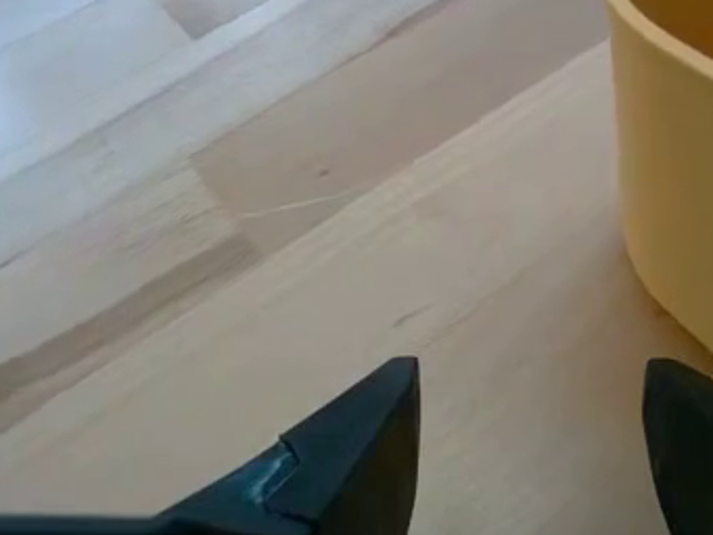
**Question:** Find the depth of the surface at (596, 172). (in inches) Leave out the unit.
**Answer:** 6.9

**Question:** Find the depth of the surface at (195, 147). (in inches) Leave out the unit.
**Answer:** 8.3

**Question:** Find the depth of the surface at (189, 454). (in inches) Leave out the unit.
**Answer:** 6.3

